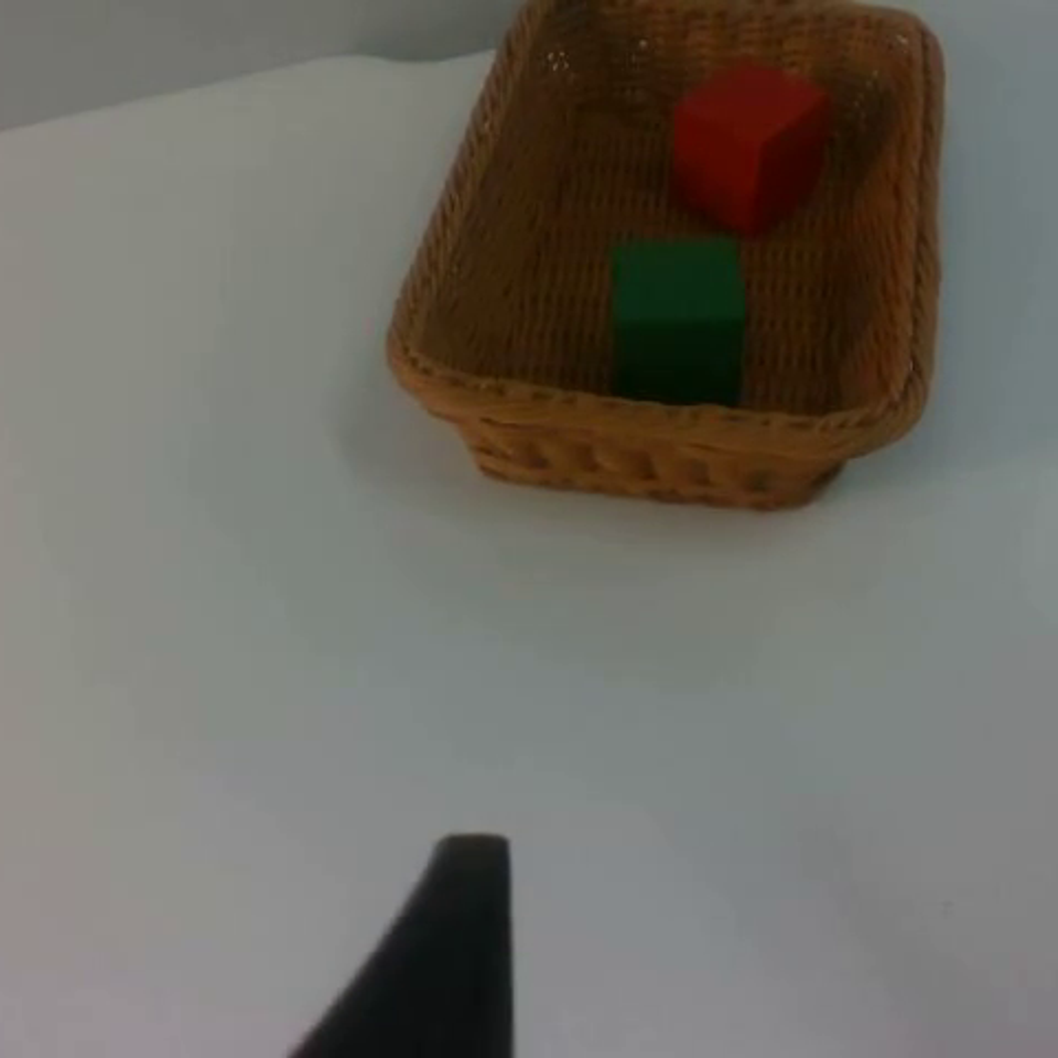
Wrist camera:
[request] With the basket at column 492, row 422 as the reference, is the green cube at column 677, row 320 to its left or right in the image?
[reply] Right
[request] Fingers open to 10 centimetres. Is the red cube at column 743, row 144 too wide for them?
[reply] No
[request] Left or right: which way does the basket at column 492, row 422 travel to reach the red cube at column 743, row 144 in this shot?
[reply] Right
